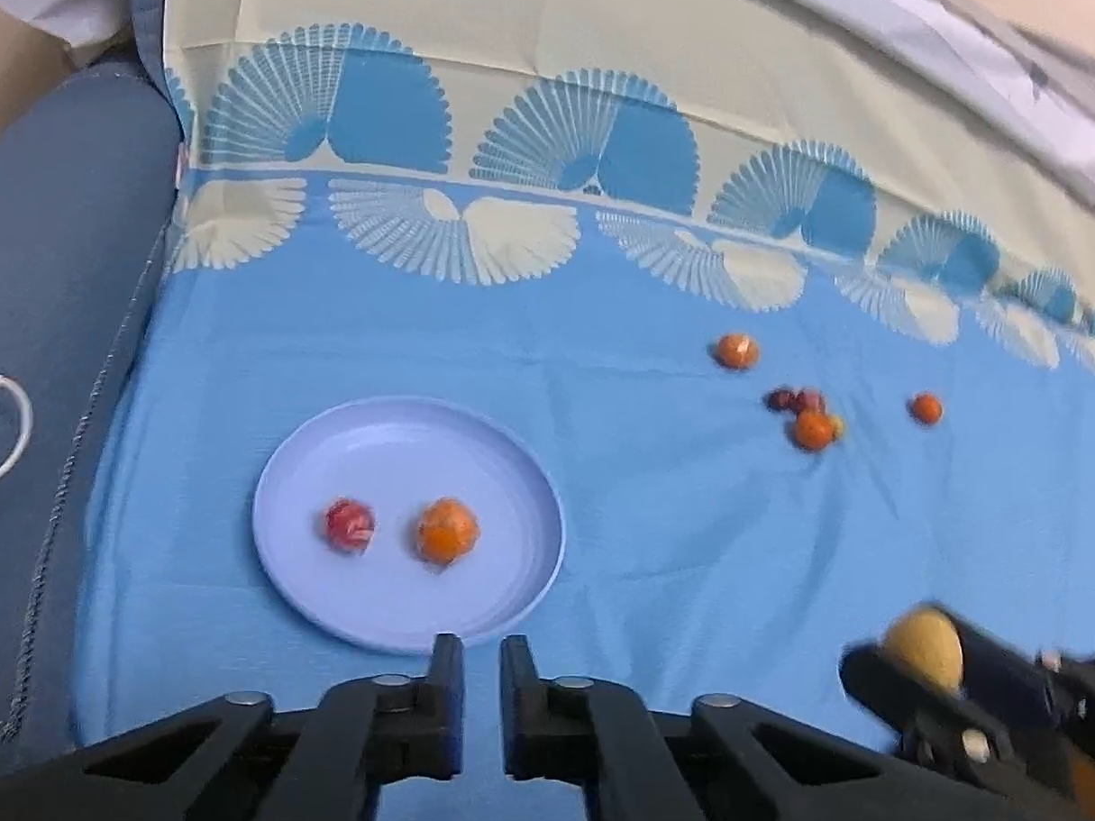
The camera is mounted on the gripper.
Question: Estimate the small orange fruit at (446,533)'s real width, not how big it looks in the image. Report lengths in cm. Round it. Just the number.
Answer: 4

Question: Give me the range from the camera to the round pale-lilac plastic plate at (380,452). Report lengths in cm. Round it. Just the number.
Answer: 47

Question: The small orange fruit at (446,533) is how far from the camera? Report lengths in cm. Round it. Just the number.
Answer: 41

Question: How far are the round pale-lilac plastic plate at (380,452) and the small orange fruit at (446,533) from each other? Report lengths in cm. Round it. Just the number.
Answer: 10

